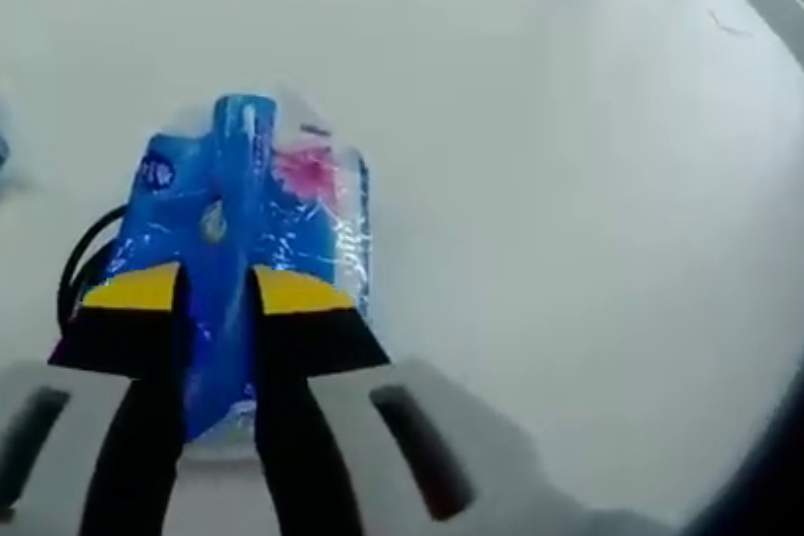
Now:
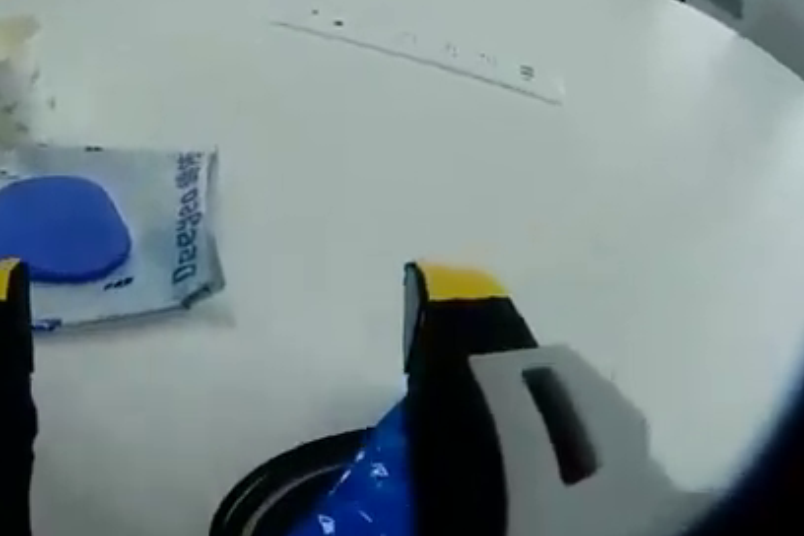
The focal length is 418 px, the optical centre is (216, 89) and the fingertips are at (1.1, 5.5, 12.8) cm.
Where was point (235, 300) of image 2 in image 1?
[30, 169]
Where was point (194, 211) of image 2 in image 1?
out of view
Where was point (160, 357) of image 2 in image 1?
out of view
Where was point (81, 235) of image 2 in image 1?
out of view
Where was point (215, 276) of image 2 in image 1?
[3, 148]
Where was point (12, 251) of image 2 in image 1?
out of view
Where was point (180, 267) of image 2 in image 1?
out of view
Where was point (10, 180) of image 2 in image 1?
out of view
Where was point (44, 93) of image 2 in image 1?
out of view
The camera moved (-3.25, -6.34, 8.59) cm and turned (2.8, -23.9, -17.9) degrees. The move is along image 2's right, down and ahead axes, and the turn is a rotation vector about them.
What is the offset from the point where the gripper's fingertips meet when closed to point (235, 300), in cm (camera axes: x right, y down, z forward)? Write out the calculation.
Same point in image 1: (30, 169)
Lens distortion: too large to triangulate
Estimated depth ≈ 18.8 cm
Right of the camera ≈ 0.9 cm
Down from the camera ≈ 10.5 cm
Offset = (right, down, depth) − fingertips = (0.9, 10.5, 18.8) − (1.1, 5.5, 12.8) = (-0.2, 5.0, 6.0) cm
Would the fingertips close on that exact spot? no
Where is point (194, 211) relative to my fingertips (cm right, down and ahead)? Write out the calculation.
Same point in image 1: out of view, so can't triangulate
Estimated depth ≈ 21.3 cm
Right of the camera ≈ -1.2 cm
Down from the camera ≈ 6.5 cm
Offset = (right, down, depth) − fingertips = (-1.2, 6.5, 21.3) − (1.1, 5.5, 12.8) = (-2.3, 1.0, 8.5) cm
Would the fingertips close on that exact spot? no
